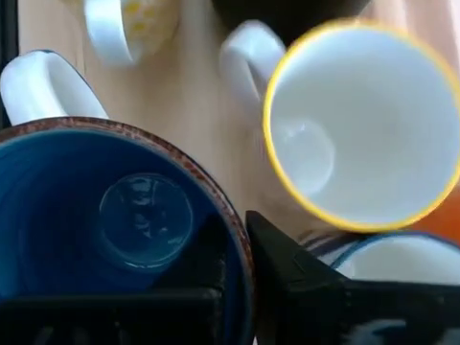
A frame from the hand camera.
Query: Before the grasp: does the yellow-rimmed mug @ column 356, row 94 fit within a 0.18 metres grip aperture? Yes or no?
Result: yes
